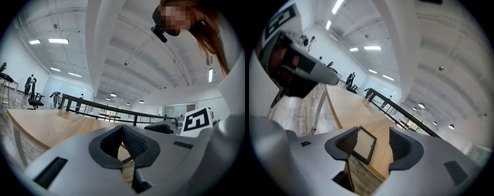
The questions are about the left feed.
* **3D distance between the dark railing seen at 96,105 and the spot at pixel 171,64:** 3.98 metres
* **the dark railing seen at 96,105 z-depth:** 1.01 metres
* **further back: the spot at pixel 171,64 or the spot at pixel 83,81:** the spot at pixel 83,81
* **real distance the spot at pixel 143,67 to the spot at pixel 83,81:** 5.14 metres
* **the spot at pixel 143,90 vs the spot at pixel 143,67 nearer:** the spot at pixel 143,67
